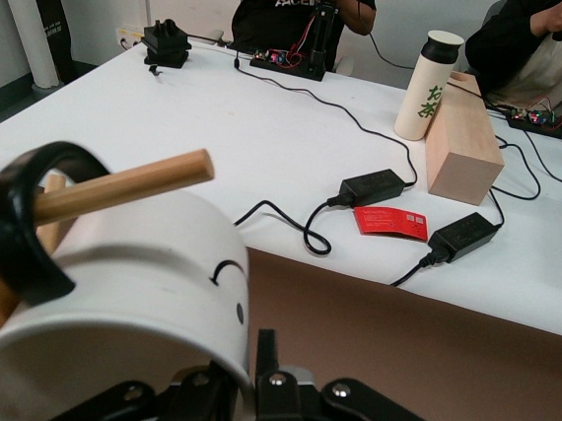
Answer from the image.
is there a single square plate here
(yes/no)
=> No.
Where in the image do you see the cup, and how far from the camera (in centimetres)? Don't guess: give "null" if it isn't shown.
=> (x=123, y=292), 11.3 cm
